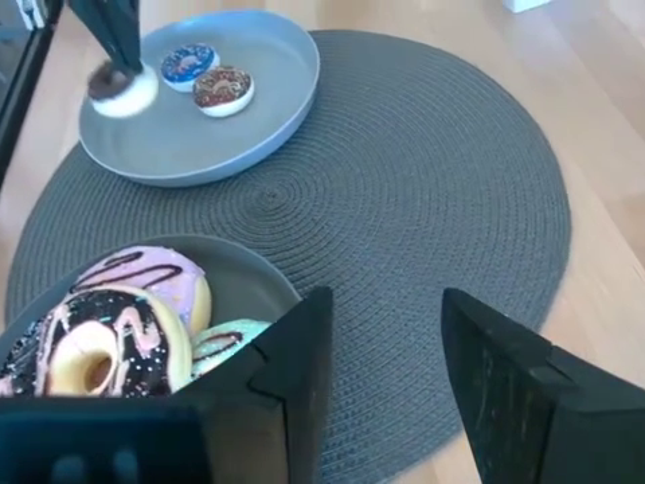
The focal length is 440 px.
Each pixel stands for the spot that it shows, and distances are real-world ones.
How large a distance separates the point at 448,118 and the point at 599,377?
0.271 meters

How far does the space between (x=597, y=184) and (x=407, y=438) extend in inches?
7.47

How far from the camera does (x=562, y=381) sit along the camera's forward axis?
61 millimetres

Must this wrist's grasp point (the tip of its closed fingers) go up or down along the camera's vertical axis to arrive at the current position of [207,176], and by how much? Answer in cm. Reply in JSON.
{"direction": "up", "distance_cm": 6.2}

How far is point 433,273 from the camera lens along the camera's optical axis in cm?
24.6

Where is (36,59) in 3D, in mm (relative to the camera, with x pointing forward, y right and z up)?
(459, -287, 184)

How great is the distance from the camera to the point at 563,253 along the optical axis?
23.7 cm

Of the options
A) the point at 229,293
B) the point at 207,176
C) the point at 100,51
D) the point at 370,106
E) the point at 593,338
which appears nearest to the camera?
the point at 593,338

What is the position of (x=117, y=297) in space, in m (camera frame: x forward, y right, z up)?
(0.202, -0.091, -0.025)

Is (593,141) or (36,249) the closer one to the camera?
(593,141)

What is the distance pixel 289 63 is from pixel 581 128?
0.226m

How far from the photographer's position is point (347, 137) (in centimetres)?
31.5

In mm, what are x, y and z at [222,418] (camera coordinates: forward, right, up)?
(37, -8, -15)

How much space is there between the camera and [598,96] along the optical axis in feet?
0.968

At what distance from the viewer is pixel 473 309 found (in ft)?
0.294

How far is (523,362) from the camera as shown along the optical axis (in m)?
0.068

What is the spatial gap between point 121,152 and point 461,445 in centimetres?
30.6

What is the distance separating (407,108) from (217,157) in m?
0.144

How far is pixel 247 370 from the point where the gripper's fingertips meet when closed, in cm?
5.1

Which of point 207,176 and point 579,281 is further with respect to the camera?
point 207,176

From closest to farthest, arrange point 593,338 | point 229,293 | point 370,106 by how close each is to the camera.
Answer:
1. point 593,338
2. point 229,293
3. point 370,106

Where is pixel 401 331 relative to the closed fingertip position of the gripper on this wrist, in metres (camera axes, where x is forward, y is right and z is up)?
(0.124, 0.024, -0.029)

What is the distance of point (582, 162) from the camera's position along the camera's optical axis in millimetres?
269

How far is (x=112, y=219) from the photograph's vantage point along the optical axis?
0.314 meters

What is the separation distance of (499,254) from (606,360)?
0.246 feet

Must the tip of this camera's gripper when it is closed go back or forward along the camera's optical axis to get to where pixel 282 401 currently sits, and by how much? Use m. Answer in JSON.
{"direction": "back", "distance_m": 0.050}

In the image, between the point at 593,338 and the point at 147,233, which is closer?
the point at 593,338
